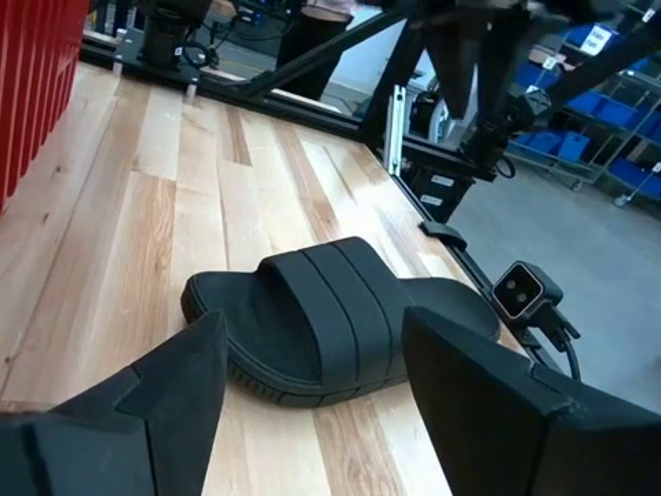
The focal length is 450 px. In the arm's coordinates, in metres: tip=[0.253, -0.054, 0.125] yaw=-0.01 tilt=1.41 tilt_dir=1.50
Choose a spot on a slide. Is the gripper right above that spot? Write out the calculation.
Slide: pixel (316, 324)
Going straight down, the gripper lands: below the picture
Error right in the picture ≈ 0.043 m
Error up in the picture ≈ 0.121 m
Picture right, in the arm's axes = (cos(yaw), sin(yaw)) = (cos(-0.01), sin(-0.01)) = (1.000, -0.010)
Picture up, in the arm's axes = (-sin(yaw), cos(yaw)) = (0.010, 1.000)
Move = error right × picture right + error up × picture up = 0.043 × (1.000, -0.010) + 0.121 × (0.010, 1.000) = (0.044, 0.121) m
Goal = tip + move = (0.253, -0.054) + (0.044, 0.121) = (0.297, 0.067) m
Distance to move = √(0.044² + 0.121²) = 0.129 m
Lined up (within 0.02 m)? 0.129 ≥ 0.02, so no
